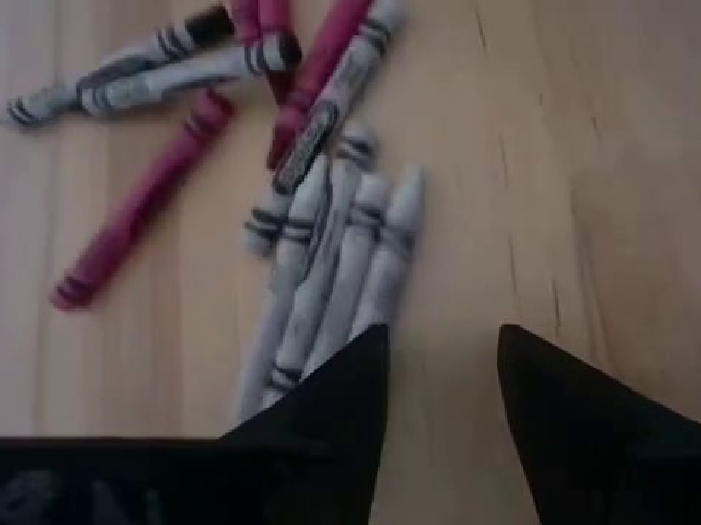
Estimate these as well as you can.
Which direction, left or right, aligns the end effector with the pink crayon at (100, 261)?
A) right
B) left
B
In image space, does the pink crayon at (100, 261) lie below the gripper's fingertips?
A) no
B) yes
A
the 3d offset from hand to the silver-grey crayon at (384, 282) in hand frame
left: 15 mm, up: 13 mm and forward: 9 mm
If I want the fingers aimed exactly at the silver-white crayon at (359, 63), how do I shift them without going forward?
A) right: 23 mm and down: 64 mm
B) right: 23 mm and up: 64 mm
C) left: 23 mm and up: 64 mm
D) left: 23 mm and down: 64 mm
C
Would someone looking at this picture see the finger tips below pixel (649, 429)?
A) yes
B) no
B
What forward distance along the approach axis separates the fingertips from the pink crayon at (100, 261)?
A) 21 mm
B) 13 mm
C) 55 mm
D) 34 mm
D
